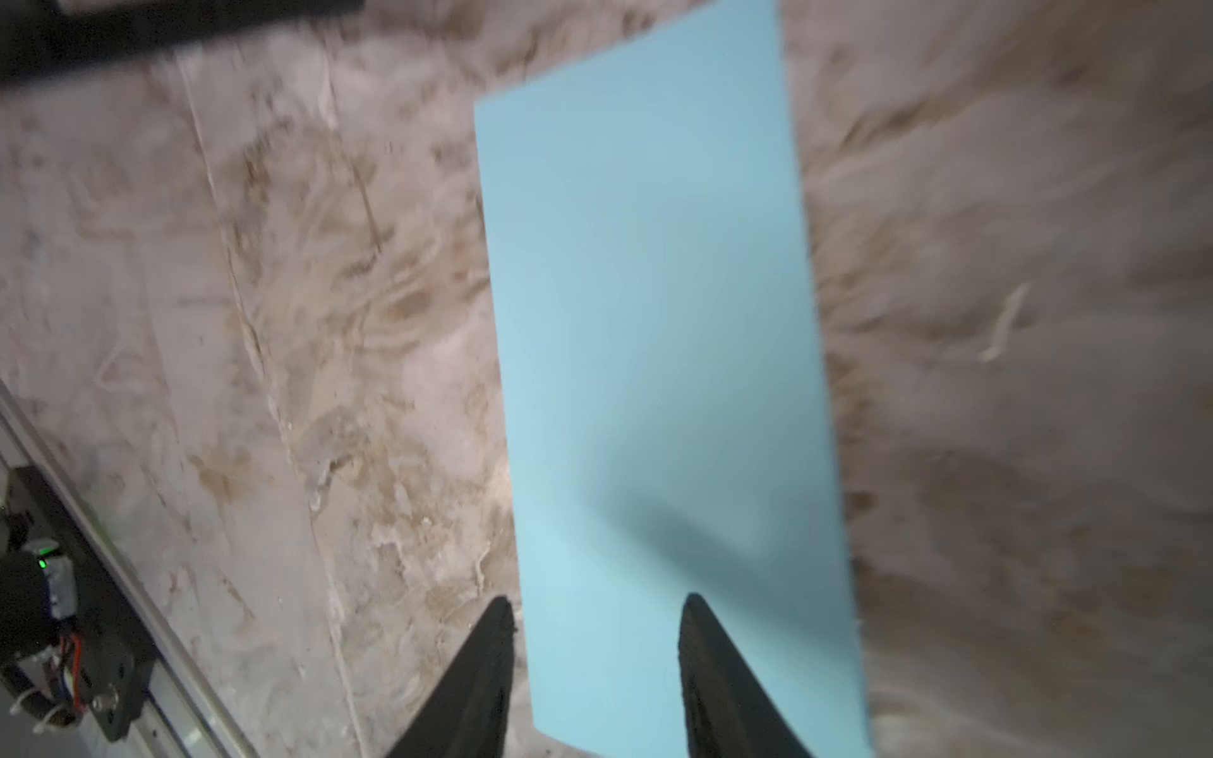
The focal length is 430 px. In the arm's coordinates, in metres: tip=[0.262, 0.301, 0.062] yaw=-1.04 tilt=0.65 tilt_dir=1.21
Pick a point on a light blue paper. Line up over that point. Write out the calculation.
Light blue paper: pixel (663, 377)
Where the gripper would land: (650, 553)
Offset right in the image ≈ 0.004 m
Offset up in the image ≈ 0.051 m
Image right, in the arm's axes = (cos(yaw), sin(yaw)) = (cos(-1.04), sin(-1.04)) = (0.506, -0.862)
Image up, in the arm's axes = (-sin(yaw), cos(yaw)) = (0.862, 0.506)
Move = offset right * image right + offset up * image up = 0.004 * (0.506, -0.862) + 0.051 * (0.862, 0.506) = (0.046, 0.022) m
Goal = tip + move = (0.262, 0.301) + (0.046, 0.022) = (0.308, 0.323) m
Length of the move = sqrt(0.046^2 + 0.022^2) = 0.051 m
Lined up to begin with (within 0.02 m)? 0.051 >= 0.02, so no
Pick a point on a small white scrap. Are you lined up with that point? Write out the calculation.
Small white scrap: pixel (1013, 304)
Where the gripper would land: (650, 553)
Offset right in the image ≈ 0.086 m
Offset up in the image ≈ 0.065 m
Image right, in the arm's axes = (cos(yaw), sin(yaw)) = (cos(-1.04), sin(-1.04)) = (0.506, -0.862)
Image up, in the arm's axes = (-sin(yaw), cos(yaw)) = (0.862, 0.506)
Move = offset right * image right + offset up * image up = 0.086 * (0.506, -0.862) + 0.065 * (0.862, 0.506) = (0.100, -0.041) m
Goal = tip + move = (0.262, 0.301) + (0.100, -0.041) = (0.362, 0.260) m
Length of the move = sqrt(0.100^2 + (-0.041)^2) = 0.108 m
Lined up (within 0.02 m)? 0.108 >= 0.02, so no
